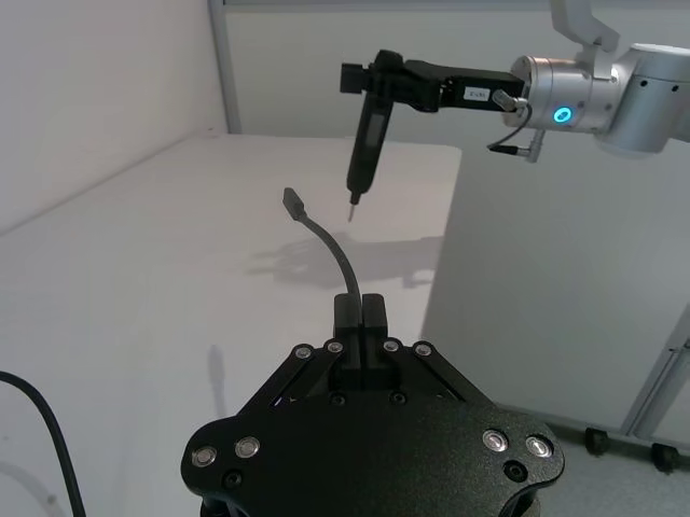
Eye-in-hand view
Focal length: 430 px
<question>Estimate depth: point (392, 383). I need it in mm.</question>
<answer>About 142 mm from the camera.</answer>
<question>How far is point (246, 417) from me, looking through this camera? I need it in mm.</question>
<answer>The camera is 107 mm from point (246, 417).</answer>
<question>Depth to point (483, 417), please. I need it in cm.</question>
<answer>Somewhere near 10.5 cm.</answer>
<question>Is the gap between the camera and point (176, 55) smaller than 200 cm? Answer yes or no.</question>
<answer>Yes</answer>
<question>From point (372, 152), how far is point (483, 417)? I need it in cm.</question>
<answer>approx 28.8 cm</answer>
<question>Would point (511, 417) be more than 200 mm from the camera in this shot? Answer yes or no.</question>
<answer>No</answer>
